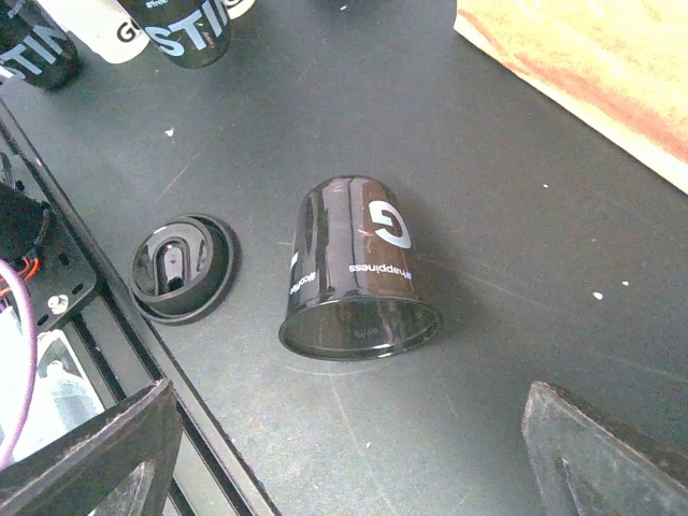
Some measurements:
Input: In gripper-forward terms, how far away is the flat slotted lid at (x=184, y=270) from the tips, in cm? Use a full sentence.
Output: The remaining forward travel before the fingers are even with the flat slotted lid at (x=184, y=270) is 19.4 cm.
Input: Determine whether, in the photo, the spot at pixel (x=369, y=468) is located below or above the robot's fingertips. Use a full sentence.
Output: The spot at pixel (x=369, y=468) appears below the robot's fingertips in the photo.
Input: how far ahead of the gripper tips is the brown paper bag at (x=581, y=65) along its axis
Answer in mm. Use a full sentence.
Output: For the fingertips to be even with the brown paper bag at (x=581, y=65), the arm must advance 217 mm.
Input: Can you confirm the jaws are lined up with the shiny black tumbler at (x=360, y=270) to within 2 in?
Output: Yes
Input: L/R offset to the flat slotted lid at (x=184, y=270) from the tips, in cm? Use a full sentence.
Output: The lateral shift required before the jaws line up with the flat slotted lid at (x=184, y=270) is 11.8 cm left.
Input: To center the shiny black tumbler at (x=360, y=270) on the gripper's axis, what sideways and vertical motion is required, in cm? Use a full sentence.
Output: The sideways and vertical offset from the gripper's axis to the shiny black tumbler at (x=360, y=270) is 0.5 cm right and 2.3 cm down.
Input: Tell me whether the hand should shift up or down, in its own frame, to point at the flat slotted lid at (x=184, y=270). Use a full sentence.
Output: For pointing at the flat slotted lid at (x=184, y=270), the required vertical shift in the gripper's own frame is down.
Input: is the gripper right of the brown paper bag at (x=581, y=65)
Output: No
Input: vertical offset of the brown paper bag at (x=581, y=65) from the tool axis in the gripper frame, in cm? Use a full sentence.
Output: For the arm to point straight at the brown paper bag at (x=581, y=65), its up/down shift in the gripper's frame is 6.7 cm up.
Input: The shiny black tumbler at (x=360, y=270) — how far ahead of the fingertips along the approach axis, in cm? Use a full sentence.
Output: Projected onto the approach axis, the distance from the fingertips to the shiny black tumbler at (x=360, y=270) comes to 11.1 cm.
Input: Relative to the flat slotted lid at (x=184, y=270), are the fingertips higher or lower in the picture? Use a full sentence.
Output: The fingertips are lower in the picture.
